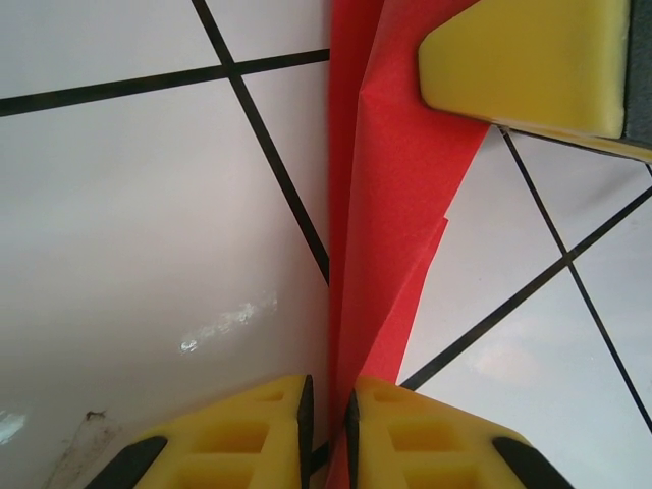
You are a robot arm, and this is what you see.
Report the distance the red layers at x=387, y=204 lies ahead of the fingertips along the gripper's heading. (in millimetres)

16 millimetres

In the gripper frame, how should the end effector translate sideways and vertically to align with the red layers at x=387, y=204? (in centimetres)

1.3 centimetres right, 4.1 centimetres up

